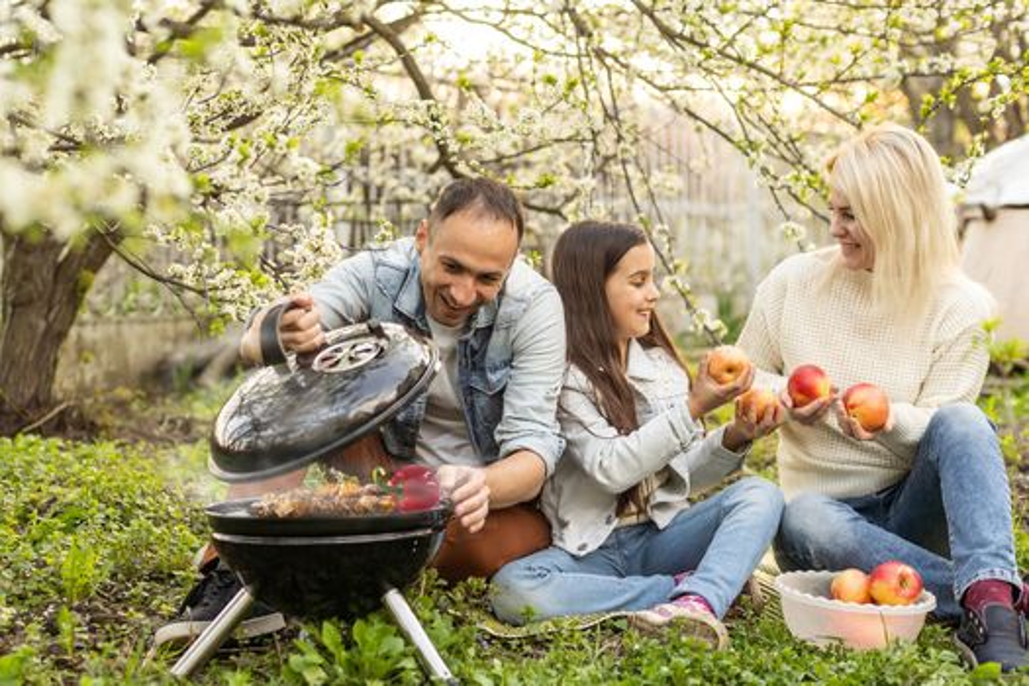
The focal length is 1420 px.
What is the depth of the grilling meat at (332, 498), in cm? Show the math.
Endpoints: (249, 504), (398, 498)
True size ≈ 30.3 cm
Size in the image = √((398 - 249)² + (504 - 498)²) = 149 px
Distance = focal length · true size / size in the image = 1420 · 30.3 / 149 = 288.8 cm
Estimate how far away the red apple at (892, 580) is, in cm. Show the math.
Endpoints: (868, 585), (923, 585)
True size ≈ 13.8 cm
Size in the image = 923 - 868 = 55 px
Distance = focal length · true size / size in the image = 1420 · 13.8 / 55 = 356.3 cm
